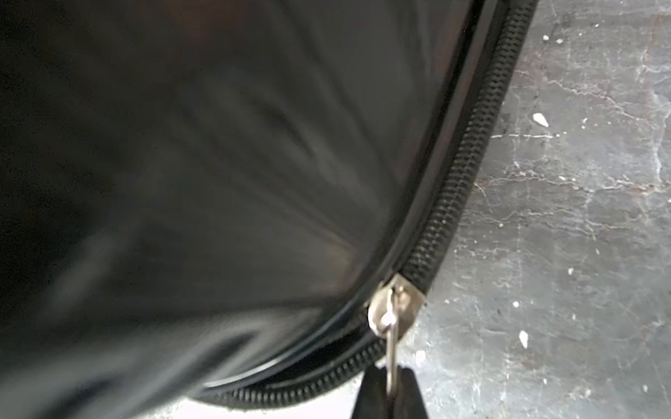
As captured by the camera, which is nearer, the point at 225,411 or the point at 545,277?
the point at 545,277

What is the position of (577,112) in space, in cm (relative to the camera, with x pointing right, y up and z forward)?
(12.9, 4.8, 17.8)

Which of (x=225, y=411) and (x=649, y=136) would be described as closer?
(x=649, y=136)

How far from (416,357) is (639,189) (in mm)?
136

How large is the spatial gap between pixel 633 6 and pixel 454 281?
175 mm

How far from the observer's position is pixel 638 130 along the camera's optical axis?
16.8 cm

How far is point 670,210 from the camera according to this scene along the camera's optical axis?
160 mm

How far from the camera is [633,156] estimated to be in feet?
0.549

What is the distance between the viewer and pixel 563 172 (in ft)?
0.580

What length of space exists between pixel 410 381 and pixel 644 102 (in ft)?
0.612

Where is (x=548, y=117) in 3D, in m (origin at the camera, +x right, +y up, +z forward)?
(0.114, 0.046, 0.182)

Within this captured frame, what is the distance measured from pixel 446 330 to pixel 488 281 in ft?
0.099

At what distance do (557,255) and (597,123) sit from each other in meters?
0.069

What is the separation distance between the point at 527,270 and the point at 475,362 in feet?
0.158

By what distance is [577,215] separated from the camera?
17.2cm

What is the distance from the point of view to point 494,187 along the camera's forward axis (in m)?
0.186

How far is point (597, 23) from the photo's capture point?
181mm

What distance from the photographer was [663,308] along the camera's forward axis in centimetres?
15.6

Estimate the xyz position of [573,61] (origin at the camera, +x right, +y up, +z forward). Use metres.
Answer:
(0.131, 0.076, 0.182)

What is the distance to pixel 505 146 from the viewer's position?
18.7 cm
